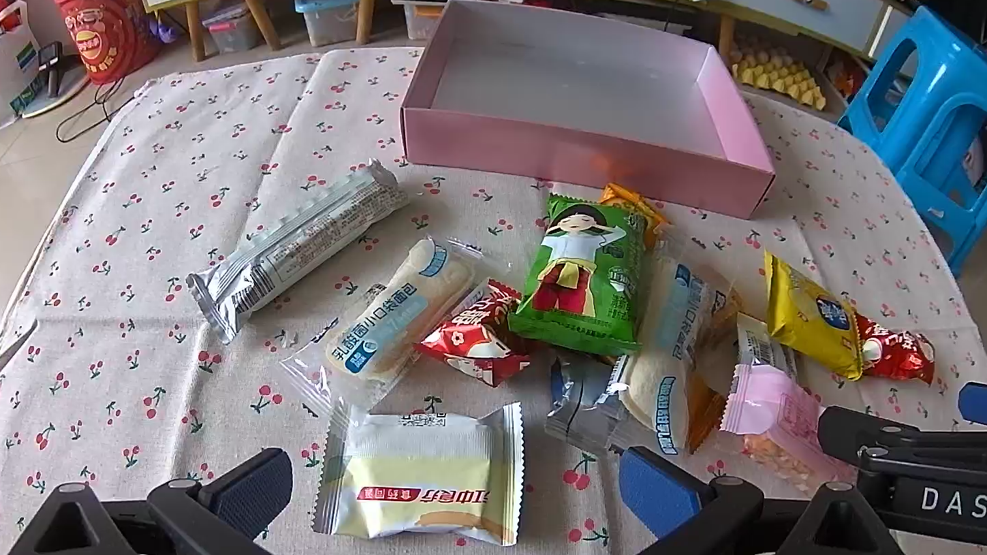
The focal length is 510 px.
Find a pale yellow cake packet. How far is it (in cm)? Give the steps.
Pixel: (421, 474)
Edge pixels: (324, 464), (523, 475)
Size in the image = sqrt((523 - 324)^2 + (475 - 464)^2) = 199 px
Real size ≈ 8.8 cm
Depth = focal length * real size / size in the image = 510 * 8.8 / 199 = 22.6 cm
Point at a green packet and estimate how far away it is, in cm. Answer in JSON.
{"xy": [586, 280], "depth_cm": 20.4}
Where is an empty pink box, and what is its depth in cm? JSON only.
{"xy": [586, 146], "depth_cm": 29.8}
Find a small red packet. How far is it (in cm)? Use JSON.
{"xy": [477, 338], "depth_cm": 21.7}
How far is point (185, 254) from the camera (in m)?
0.293
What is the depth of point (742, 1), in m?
0.808
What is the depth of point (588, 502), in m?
0.214
